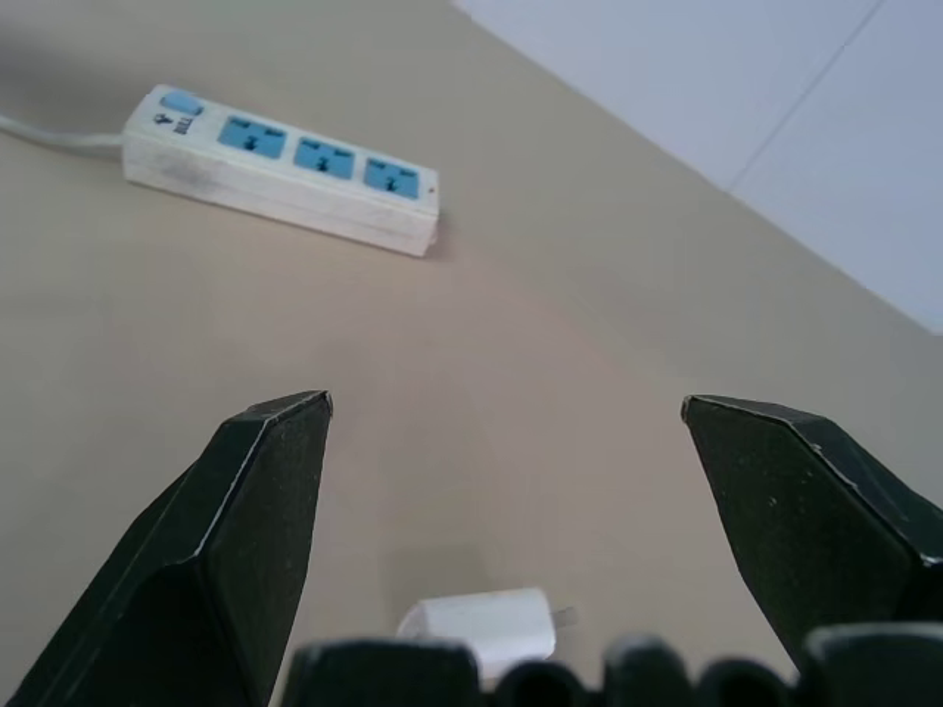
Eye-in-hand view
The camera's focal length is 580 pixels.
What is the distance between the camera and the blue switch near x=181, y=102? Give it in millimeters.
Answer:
331 mm
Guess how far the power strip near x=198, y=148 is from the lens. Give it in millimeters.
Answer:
314 mm
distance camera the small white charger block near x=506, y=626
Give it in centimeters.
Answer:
19.9 cm
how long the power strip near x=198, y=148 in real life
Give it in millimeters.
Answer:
174 mm
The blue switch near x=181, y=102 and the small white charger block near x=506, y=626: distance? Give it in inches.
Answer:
12.8 in
